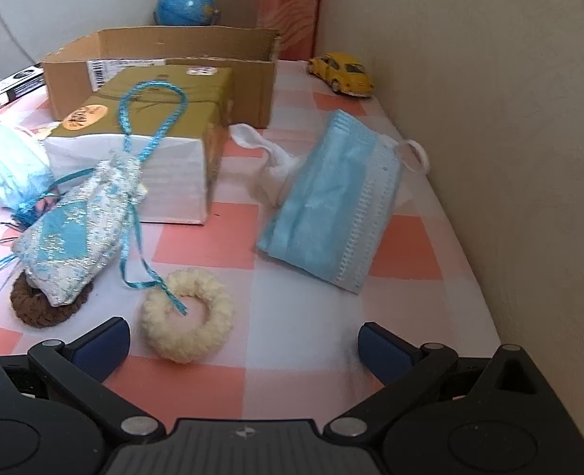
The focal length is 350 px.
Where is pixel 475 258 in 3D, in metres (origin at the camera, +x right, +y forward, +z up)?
(0.124, 0.215, -0.013)

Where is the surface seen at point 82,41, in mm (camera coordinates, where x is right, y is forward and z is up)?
(-230, 307, 228)

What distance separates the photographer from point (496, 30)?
18.0cm

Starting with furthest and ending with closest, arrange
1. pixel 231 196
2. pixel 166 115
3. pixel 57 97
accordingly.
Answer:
pixel 57 97
pixel 231 196
pixel 166 115

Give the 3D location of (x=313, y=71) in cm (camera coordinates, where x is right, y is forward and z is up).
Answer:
(3.4, 45.1, 22.7)

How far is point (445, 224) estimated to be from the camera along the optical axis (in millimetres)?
237

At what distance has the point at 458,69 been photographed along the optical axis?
0.236 meters

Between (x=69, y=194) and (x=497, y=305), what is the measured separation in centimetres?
24.5

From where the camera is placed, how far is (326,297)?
17.6cm

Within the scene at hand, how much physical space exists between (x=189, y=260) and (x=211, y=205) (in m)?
0.045

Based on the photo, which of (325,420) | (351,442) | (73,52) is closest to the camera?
(351,442)

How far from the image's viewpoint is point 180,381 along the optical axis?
0.132 meters

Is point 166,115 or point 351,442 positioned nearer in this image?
point 351,442

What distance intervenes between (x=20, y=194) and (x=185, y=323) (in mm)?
153

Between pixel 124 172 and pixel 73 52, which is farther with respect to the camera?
pixel 73 52

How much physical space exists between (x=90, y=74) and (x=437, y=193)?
1.045 ft

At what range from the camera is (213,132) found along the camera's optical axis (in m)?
0.198

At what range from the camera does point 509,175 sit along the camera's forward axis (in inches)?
7.34

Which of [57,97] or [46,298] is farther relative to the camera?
[57,97]

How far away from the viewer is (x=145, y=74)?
0.754 ft

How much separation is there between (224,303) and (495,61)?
22.7 centimetres

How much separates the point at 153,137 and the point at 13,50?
61.32 inches

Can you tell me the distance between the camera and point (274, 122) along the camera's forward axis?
0.319m
